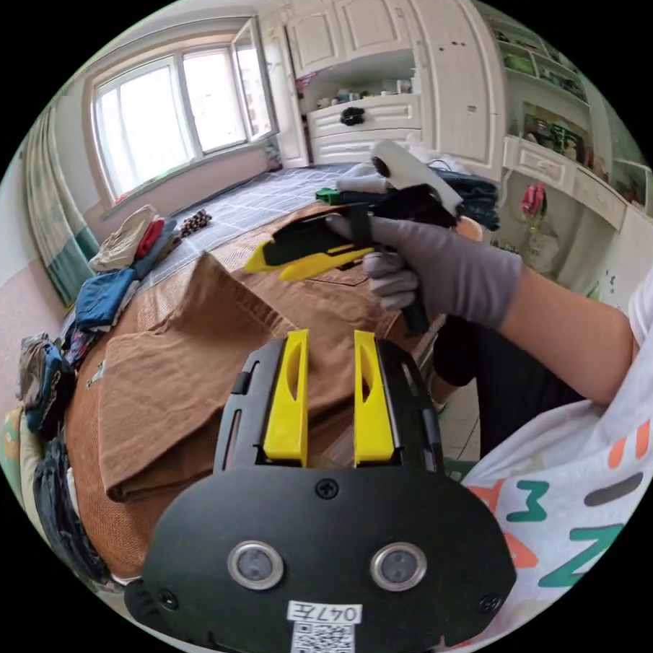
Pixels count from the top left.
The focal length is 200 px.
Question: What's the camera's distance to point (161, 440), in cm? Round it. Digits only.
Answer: 26

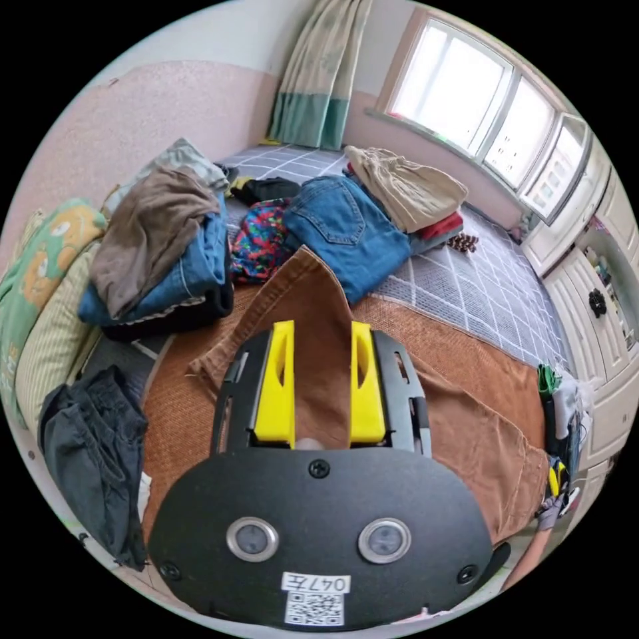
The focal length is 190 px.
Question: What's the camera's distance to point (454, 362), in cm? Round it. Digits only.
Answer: 51

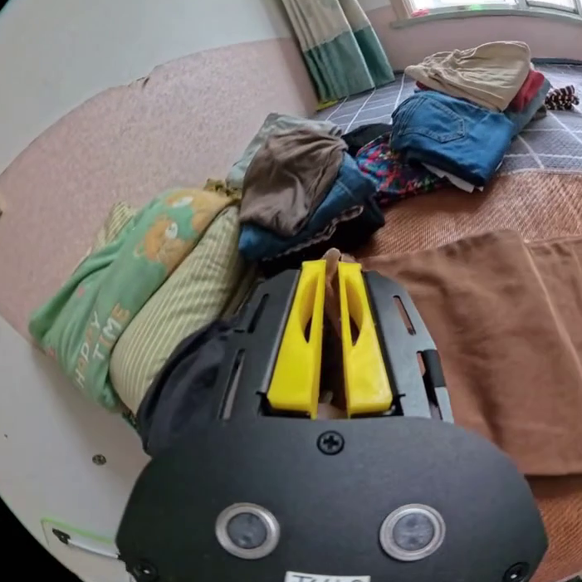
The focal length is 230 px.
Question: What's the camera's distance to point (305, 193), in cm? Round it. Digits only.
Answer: 52

